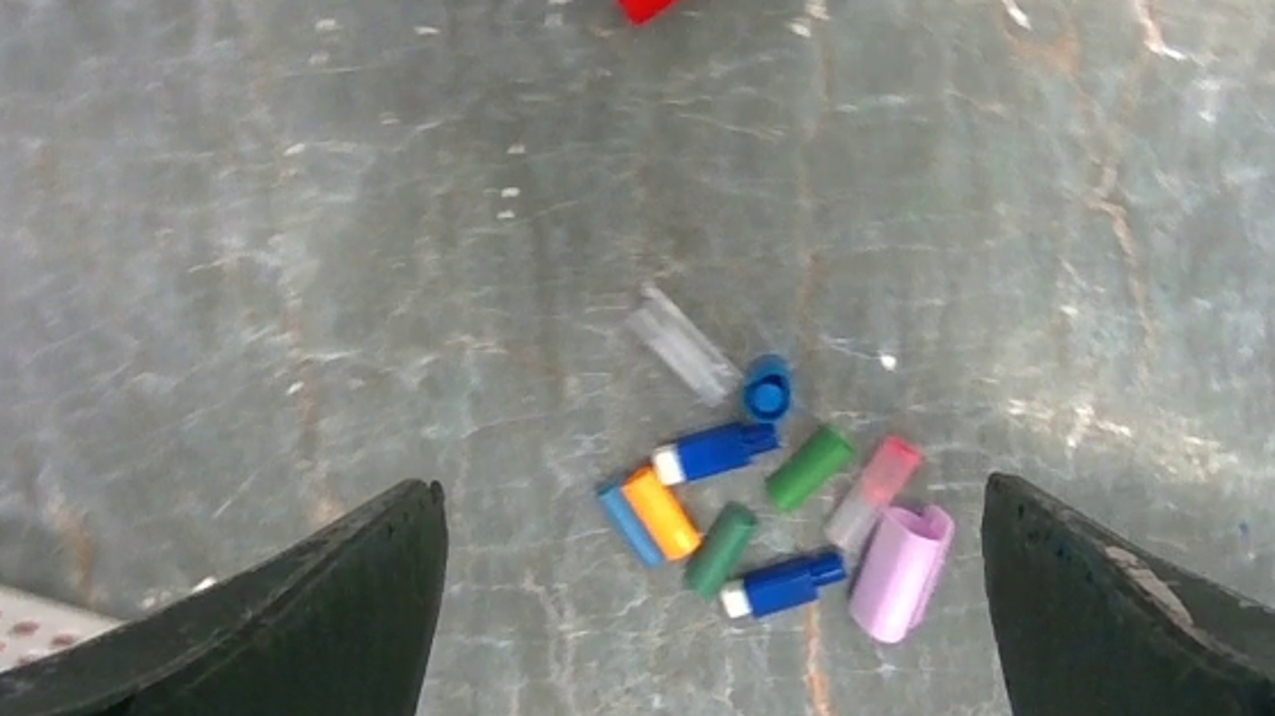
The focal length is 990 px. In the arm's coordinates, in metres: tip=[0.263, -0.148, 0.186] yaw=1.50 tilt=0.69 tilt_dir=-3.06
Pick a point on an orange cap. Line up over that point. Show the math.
Orange cap: pixel (662, 515)
Where the gripper would land: (783, 327)
Offset right in the picture ~ -0.039 m
Offset up in the picture ~ -0.061 m
Picture right, in the arm's axes = (cos(yaw), sin(yaw)) = (cos(1.50), sin(1.50)) = (0.071, 0.997)
Picture up, in the arm's axes = (-sin(yaw), cos(yaw)) = (-0.997, 0.071)
Move = offset right * picture right + offset up * picture up = -0.039 * (0.071, 0.997) + (-0.061) * (-0.997, 0.071) = (0.058, -0.043) m
Target = tip + move = (0.263, -0.148) + (0.058, -0.043) = (0.321, -0.191) m
Length of the move = sqrt(0.058**2 + (-0.043)**2) = 0.072 m
Lined up to begin with (within 0.02 m)? 0.072 >= 0.02, so no
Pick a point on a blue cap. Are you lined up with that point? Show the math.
Blue cap: pixel (770, 390)
Where the gripper would land: (783, 327)
Offset right in the picture ~ -0.003 m
Offset up in the picture ~ -0.019 m
Picture right, in the arm's axes = (cos(yaw), sin(yaw)) = (cos(1.50), sin(1.50)) = (0.071, 0.997)
Picture up, in the arm's axes = (-sin(yaw), cos(yaw)) = (-0.997, 0.071)
Move = offset right * picture right + offset up * picture up = -0.003 * (0.071, 0.997) + (-0.019) * (-0.997, 0.071) = (0.019, -0.004) m
Target = tip + move = (0.263, -0.148) + (0.019, -0.004) = (0.282, -0.152) m
Length of the move = sqrt(0.019**2 + (-0.004)**2) = 0.019 m
Lined up (within 0.02 m)? 0.019 < 0.02, so yes
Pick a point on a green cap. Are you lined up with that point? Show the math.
Green cap: pixel (825, 454)
Where the gripper would land: (783, 327)
Offset right in the picture ~ 0.014 m
Offset up in the picture ~ -0.040 m
Picture right, in the arm's axes = (cos(yaw), sin(yaw)) = (cos(1.50), sin(1.50)) = (0.071, 0.997)
Picture up, in the arm's axes = (-sin(yaw), cos(yaw)) = (-0.997, 0.071)
Move = offset right * picture right + offset up * picture up = 0.014 * (0.071, 0.997) + (-0.040) * (-0.997, 0.071) = (0.041, 0.011) m
Target = tip + move = (0.263, -0.148) + (0.041, 0.011) = (0.304, -0.137) m
Length of the move = sqrt(0.041**2 + 0.011**2) = 0.042 m
Lined up (within 0.02 m)? 0.042 >= 0.02, so no
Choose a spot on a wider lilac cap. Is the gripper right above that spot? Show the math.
Wider lilac cap: pixel (912, 531)
Where the gripper would land: (783, 327)
Offset right in the picture ~ 0.042 m
Offset up in the picture ~ -0.062 m
Picture right, in the arm's axes = (cos(yaw), sin(yaw)) = (cos(1.50), sin(1.50)) = (0.071, 0.997)
Picture up, in the arm's axes = (-sin(yaw), cos(yaw)) = (-0.997, 0.071)
Move = offset right * picture right + offset up * picture up = 0.042 * (0.071, 0.997) + (-0.062) * (-0.997, 0.071) = (0.065, 0.037) m
Target = tip + move = (0.263, -0.148) + (0.065, 0.037) = (0.328, -0.111) m
Length of the move = sqrt(0.065**2 + 0.037**2) = 0.075 m
Lined up (within 0.02 m)? 0.075 >= 0.02, so no
